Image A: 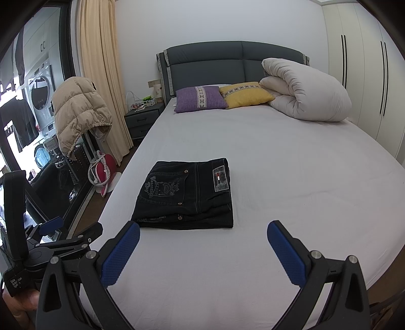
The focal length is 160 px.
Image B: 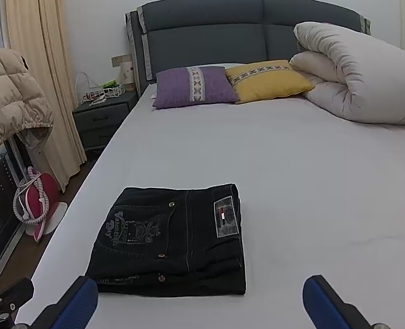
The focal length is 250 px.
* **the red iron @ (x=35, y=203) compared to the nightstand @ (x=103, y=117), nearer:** The red iron
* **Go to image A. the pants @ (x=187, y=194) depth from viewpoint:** 41.9 cm
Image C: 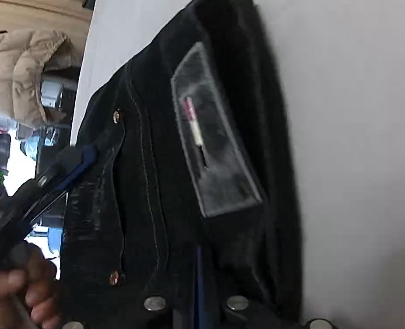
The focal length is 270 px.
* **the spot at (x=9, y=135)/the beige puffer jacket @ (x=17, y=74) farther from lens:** The spot at (x=9, y=135)
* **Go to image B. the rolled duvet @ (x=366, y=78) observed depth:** 80.1 cm
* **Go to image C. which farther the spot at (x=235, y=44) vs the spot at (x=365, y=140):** The spot at (x=235, y=44)
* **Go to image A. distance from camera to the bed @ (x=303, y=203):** 37.6 cm
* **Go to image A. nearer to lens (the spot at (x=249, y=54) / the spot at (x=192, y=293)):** The spot at (x=192, y=293)
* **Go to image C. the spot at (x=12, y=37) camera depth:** 105.3 cm
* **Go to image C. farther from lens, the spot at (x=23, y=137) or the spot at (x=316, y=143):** The spot at (x=23, y=137)
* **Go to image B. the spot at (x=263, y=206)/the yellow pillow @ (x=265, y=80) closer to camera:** The spot at (x=263, y=206)
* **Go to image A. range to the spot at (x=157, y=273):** 27.1 cm
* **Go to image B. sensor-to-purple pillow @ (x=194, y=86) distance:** 122.5 cm
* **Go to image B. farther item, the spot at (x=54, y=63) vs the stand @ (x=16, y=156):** The spot at (x=54, y=63)
